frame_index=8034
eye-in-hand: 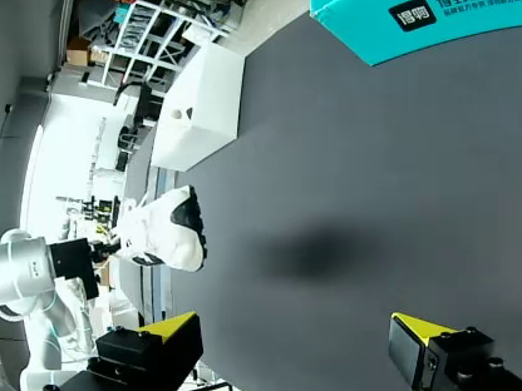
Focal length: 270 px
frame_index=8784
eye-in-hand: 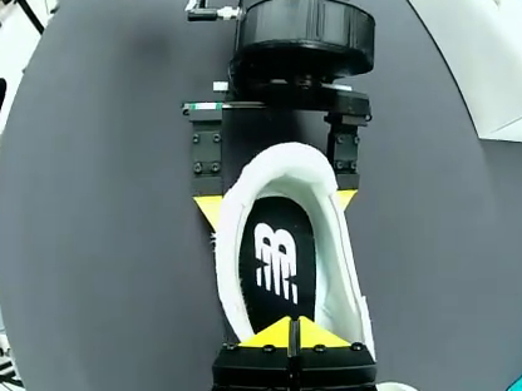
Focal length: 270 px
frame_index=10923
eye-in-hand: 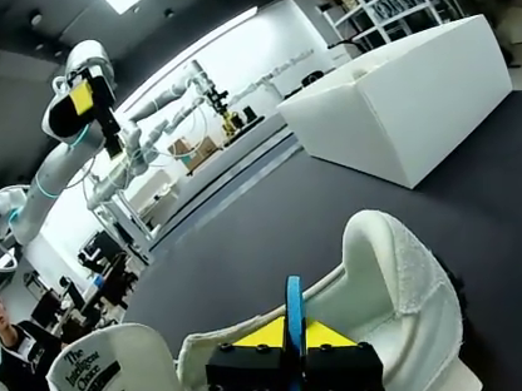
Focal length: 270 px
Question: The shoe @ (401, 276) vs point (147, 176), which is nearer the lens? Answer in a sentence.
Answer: The shoe @ (401, 276) is nearer.

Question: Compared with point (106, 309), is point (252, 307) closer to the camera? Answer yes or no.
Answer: yes

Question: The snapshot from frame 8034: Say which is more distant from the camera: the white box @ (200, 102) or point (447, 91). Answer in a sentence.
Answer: It would be the white box @ (200, 102).

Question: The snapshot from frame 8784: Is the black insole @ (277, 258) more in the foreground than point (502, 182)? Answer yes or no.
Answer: yes

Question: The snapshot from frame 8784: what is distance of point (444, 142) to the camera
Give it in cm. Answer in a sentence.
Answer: Point (444, 142) sits about 26.2 cm away.

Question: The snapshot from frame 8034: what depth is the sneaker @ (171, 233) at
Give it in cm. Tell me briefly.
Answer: About 28.9 cm from the camera.

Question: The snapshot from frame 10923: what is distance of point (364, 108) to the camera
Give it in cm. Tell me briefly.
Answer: Around 24.9 cm.

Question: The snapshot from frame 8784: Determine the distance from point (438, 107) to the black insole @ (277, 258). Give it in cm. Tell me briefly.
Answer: Approximately 28.7 cm.

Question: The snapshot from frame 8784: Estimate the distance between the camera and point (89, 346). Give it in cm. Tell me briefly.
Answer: 19.4 cm.

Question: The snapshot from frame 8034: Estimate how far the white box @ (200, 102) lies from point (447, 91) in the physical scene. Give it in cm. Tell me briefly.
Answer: Straight line: 56.3 cm.

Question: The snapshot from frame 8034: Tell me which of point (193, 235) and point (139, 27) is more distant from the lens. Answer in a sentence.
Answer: It would be point (139, 27).

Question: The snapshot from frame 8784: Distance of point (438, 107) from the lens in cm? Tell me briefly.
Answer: Estimated at 27.4 cm.

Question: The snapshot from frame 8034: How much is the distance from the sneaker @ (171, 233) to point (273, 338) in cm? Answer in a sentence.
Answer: It comes to 34.4 cm.

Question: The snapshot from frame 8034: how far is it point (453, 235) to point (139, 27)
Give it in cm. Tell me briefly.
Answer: Somewhere around 408.8 cm.

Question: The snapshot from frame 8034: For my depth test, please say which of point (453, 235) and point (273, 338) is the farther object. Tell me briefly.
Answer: Farther: point (273, 338)

